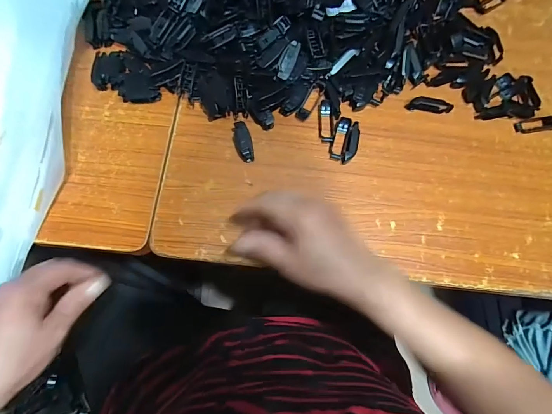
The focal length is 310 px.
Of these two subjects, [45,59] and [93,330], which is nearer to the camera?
[45,59]

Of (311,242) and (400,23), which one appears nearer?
(311,242)

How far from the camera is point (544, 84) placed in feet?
1.383

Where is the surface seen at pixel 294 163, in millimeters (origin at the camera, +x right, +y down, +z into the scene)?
(24, -55, 385)

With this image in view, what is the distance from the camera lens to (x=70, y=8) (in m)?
0.390

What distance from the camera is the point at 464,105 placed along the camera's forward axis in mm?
414

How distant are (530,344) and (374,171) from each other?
0.464 metres

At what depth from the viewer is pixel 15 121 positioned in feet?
1.089

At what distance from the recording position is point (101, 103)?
15.57 inches

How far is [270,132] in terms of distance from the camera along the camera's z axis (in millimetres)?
395

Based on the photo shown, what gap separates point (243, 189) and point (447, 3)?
1.307 ft

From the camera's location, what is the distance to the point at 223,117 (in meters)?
0.396

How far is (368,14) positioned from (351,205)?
0.797 ft

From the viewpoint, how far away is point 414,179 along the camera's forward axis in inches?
15.05

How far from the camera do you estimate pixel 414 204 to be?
373 mm

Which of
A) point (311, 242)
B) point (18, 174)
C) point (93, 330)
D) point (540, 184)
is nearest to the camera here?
point (311, 242)

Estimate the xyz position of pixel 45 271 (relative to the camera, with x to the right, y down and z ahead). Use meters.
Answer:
(-0.213, 0.060, 0.284)

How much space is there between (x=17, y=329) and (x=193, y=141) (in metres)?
0.249

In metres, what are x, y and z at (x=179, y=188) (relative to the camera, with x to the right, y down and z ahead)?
(-0.115, -0.022, 0.367)

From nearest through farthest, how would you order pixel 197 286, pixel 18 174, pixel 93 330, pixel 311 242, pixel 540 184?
pixel 311 242
pixel 18 174
pixel 540 184
pixel 93 330
pixel 197 286

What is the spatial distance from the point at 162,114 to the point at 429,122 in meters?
0.349

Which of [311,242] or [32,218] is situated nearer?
[311,242]

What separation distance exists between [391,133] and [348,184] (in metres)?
0.092
